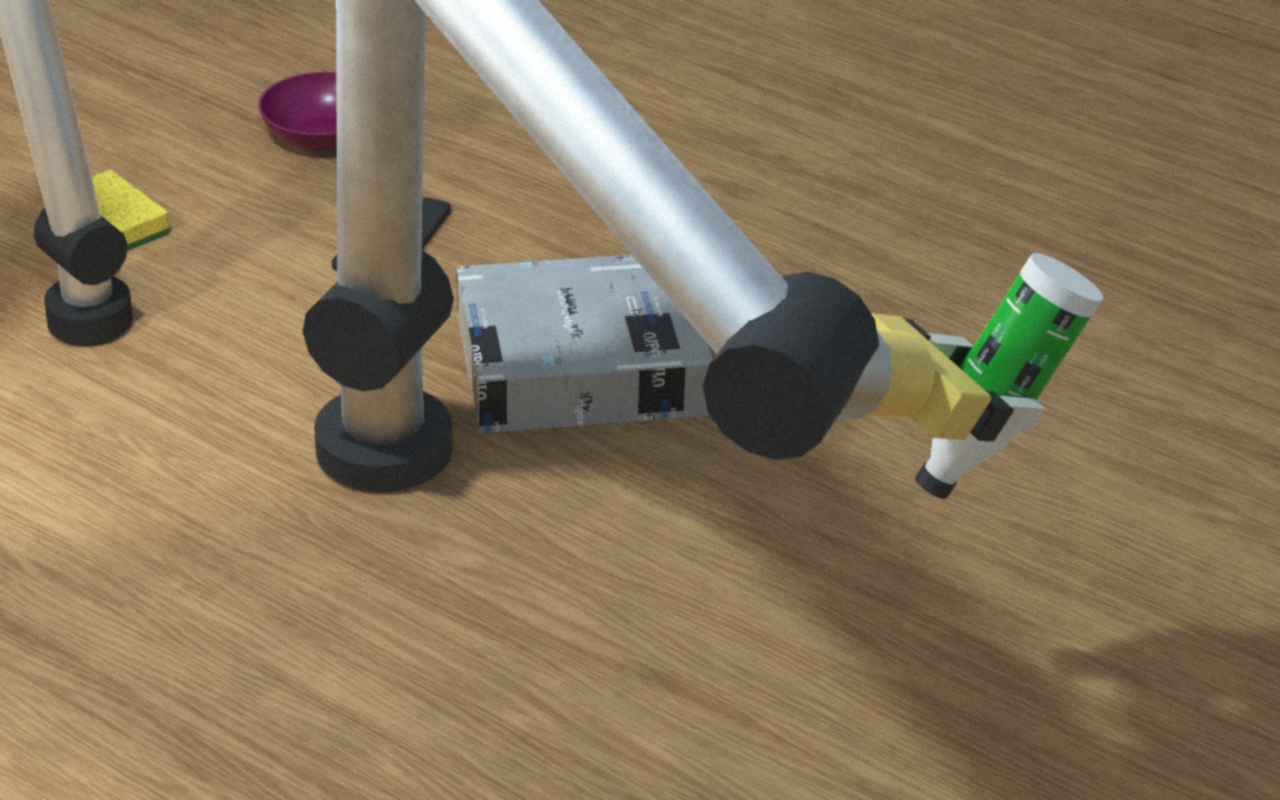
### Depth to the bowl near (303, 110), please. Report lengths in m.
2.82

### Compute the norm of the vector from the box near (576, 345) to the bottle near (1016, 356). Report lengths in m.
0.52

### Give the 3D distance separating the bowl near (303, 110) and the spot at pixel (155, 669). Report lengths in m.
0.87

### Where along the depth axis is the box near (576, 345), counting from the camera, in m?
2.40

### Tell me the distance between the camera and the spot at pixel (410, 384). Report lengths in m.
2.29

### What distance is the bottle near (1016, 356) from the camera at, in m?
2.00

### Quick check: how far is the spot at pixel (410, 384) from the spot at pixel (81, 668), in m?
0.37

